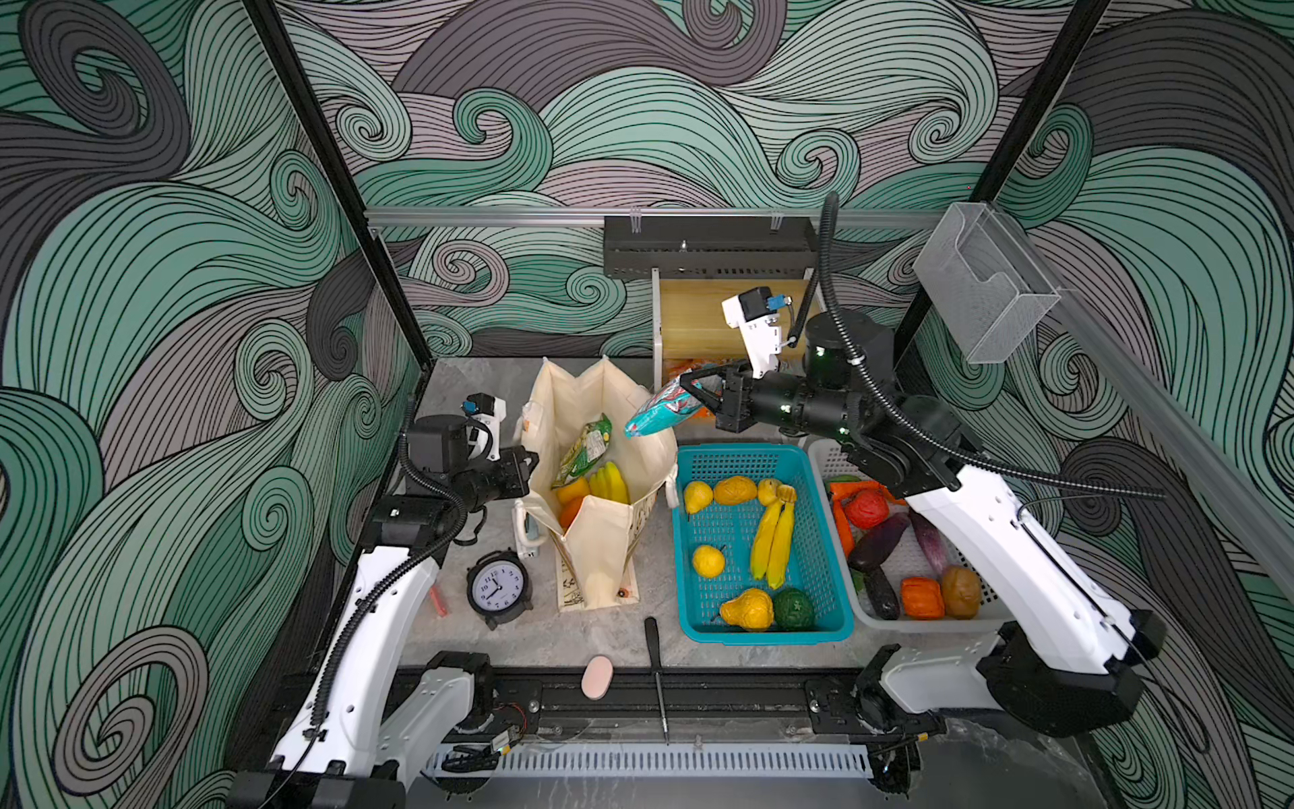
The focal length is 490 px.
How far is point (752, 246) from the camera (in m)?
0.97
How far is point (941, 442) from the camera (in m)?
0.41
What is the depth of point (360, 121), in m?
0.85
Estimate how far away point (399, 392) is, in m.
1.16
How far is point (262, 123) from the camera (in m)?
0.74
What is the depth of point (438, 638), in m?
0.82
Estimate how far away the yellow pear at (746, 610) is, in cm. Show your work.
Edges: (720, 610), (772, 610)
Physical span ≈ 8.5 cm
Span in the image = 772 − 720 = 52 px
Distance from the camera = focal length × physical span ÷ span in the image = 490 × 8.5 ÷ 52 = 80.1 cm
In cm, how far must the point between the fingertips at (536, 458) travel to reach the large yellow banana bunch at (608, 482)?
20.9
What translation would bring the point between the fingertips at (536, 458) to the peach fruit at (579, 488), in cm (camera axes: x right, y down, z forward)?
4.7, 7.9, 17.6
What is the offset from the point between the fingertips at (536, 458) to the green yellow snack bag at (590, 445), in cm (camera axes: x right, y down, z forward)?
6.7, -0.2, 18.8
